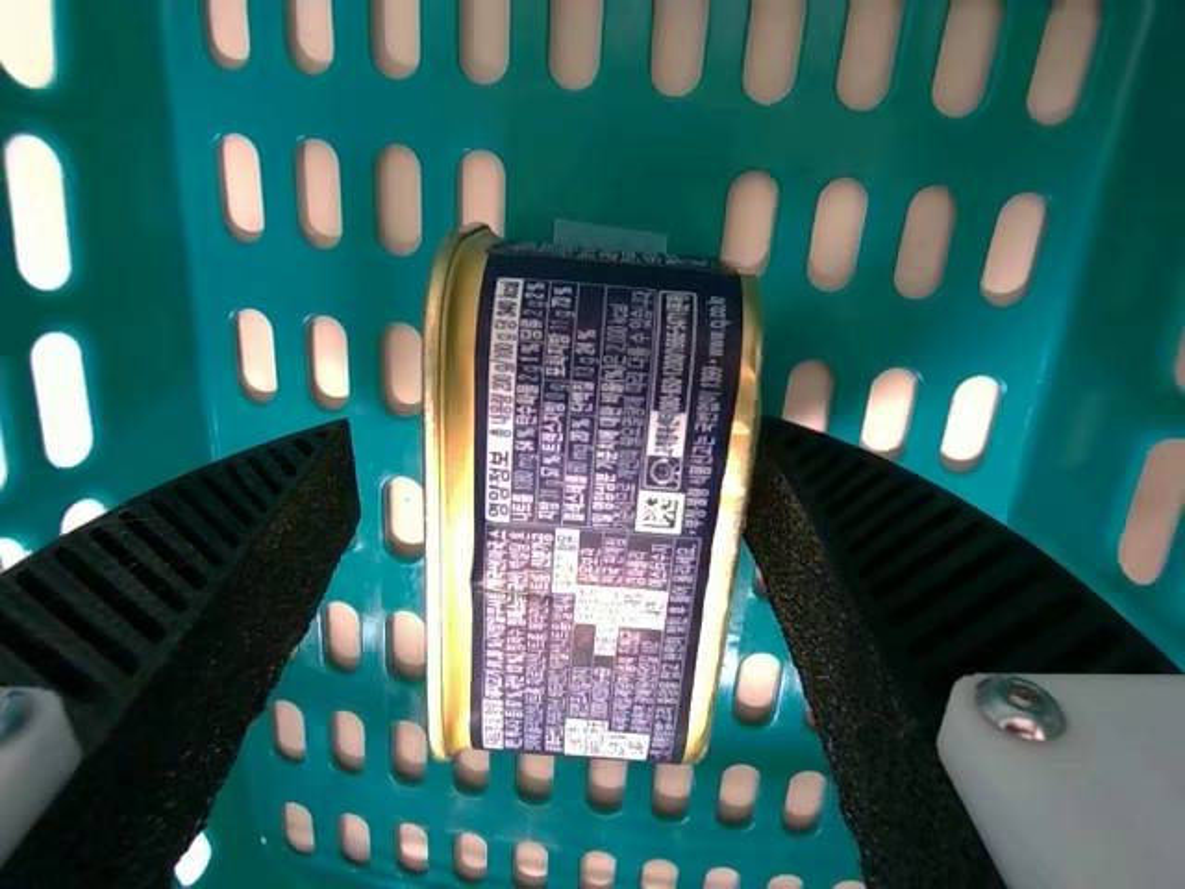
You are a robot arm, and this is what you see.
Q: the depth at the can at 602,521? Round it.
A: Roughly 12 cm.
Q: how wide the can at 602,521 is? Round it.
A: Roughly 5 cm.
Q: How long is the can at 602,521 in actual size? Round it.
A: Roughly 9 cm.
